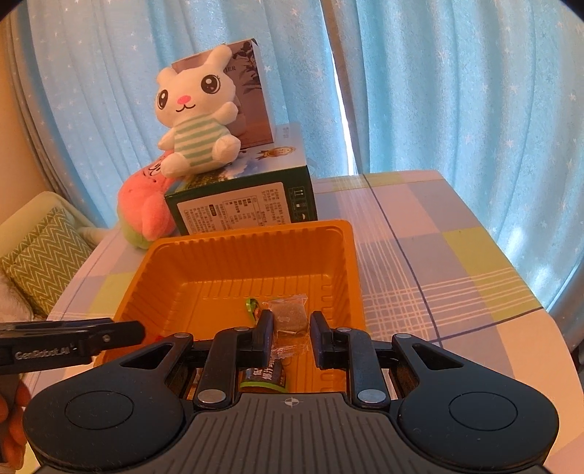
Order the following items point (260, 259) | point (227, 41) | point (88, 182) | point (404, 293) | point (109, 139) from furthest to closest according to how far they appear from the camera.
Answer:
point (88, 182) → point (109, 139) → point (227, 41) → point (260, 259) → point (404, 293)

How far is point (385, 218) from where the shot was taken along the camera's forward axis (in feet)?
1.38

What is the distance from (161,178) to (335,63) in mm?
393

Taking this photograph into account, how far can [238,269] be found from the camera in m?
0.35

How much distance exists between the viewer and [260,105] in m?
0.38

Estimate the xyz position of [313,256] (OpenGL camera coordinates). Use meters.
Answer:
(0.025, -0.005, -0.329)

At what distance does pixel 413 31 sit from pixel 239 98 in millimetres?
397

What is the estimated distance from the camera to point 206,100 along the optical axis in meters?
0.30

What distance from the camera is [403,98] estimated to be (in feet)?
1.65

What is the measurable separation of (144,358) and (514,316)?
353 millimetres

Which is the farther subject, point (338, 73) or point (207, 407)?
point (338, 73)

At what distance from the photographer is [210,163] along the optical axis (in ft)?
1.12

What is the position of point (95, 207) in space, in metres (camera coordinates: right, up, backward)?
(-0.970, 0.222, -1.079)

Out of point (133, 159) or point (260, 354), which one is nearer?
point (260, 354)

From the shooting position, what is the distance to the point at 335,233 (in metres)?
0.30

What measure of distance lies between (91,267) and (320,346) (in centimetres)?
57.9

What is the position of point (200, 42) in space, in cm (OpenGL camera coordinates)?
(-22.5, 51.3, -49.5)

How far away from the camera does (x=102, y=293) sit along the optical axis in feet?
1.31

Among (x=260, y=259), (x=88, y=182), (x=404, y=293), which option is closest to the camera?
(x=404, y=293)

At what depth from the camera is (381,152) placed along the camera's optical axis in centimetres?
60.2

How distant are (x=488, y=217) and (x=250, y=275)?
0.62 m

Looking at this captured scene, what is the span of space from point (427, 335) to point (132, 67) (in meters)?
0.89

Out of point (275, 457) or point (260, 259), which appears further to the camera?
point (260, 259)
